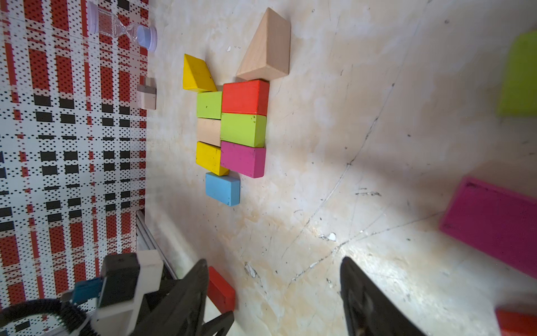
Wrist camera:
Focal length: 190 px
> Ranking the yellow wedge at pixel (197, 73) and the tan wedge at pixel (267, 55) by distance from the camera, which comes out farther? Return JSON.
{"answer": "yellow wedge"}
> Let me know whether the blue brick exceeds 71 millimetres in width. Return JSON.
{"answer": false}
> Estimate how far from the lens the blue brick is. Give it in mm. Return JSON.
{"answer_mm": 228}
